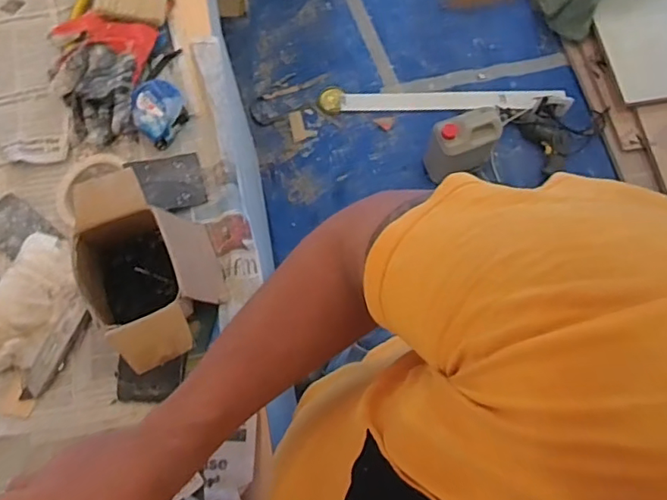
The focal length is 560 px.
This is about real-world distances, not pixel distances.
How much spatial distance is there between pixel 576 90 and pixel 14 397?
1704 mm

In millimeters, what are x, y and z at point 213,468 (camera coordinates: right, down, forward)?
(-139, 253, 643)

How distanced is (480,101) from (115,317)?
4.457 feet

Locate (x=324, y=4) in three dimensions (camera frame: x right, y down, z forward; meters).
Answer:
(-0.031, -0.809, 1.833)

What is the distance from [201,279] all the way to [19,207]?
28.7 centimetres

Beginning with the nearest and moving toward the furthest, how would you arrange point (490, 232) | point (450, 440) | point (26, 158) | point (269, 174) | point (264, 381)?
point (450, 440) → point (490, 232) → point (264, 381) → point (26, 158) → point (269, 174)

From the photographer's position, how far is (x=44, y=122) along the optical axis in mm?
782

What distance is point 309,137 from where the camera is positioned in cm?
168.6

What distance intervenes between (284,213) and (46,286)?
0.952 meters

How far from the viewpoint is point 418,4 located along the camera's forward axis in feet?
6.062

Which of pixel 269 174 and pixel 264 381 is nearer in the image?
pixel 264 381

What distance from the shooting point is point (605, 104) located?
168.4 cm

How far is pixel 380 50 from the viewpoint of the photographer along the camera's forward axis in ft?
5.867

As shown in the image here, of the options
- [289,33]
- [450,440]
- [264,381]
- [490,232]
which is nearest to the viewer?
[450,440]

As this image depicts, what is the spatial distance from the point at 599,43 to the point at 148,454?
1796 mm

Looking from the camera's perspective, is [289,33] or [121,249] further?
[289,33]

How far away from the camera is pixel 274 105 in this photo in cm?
172.4

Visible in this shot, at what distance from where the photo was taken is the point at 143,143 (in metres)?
0.782

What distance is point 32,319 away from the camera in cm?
68.0

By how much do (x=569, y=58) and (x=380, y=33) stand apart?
0.607 meters

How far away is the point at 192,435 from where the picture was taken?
40.2 cm

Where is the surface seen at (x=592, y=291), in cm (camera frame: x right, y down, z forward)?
(9.0, 1.4, 19.5)
